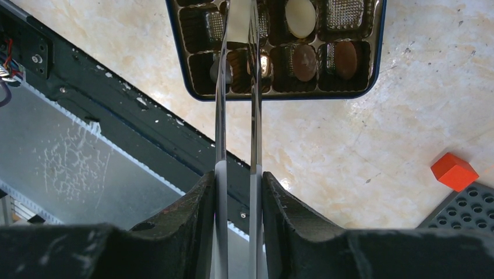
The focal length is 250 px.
[request] If the camera pans steadily, which direction, right or left, makes the orange brick seen at 455,174 drop out of view soonest?
[reply] Left.
[request] Pushing it toward the image centre, which direction does the orange brick seen at 455,174 go: left or right?
[reply] Left.
[request] To set a sponge in the same half of the image as the part of the tray seen at 350,18, should the robot put it in the left or right half?
[reply] Right.
